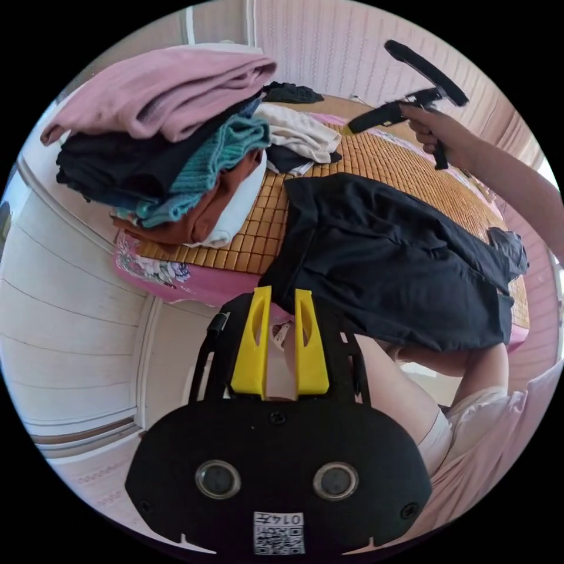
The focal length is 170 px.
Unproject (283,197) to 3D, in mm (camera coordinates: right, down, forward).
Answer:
(-4, -234, 393)

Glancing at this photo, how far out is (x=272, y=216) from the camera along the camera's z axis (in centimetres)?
37.6

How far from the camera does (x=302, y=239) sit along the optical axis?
0.311m

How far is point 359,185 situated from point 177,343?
44.06 inches

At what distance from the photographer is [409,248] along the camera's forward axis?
320mm

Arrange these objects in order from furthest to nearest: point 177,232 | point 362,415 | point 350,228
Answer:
1. point 350,228
2. point 177,232
3. point 362,415

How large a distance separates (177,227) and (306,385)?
24.0cm

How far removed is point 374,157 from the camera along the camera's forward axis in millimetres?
491

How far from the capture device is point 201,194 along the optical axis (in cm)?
19.7

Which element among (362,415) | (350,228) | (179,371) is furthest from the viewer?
(179,371)

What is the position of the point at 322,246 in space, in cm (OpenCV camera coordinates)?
(7.2, -7.9, 30.8)

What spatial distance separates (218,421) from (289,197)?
417mm

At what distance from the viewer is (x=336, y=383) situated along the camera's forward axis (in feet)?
0.200

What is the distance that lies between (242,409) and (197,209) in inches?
9.53

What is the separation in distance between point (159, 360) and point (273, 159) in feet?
3.855

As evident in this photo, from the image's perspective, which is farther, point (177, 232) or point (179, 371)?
point (179, 371)

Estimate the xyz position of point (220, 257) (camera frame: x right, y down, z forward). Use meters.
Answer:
(-0.142, -0.067, 0.341)

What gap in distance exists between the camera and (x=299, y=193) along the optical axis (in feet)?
1.183

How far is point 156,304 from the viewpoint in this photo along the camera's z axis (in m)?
0.856

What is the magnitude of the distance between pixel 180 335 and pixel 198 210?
2.934 ft

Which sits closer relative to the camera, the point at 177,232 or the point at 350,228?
the point at 177,232

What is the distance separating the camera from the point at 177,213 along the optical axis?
173 mm

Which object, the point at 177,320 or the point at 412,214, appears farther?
the point at 177,320
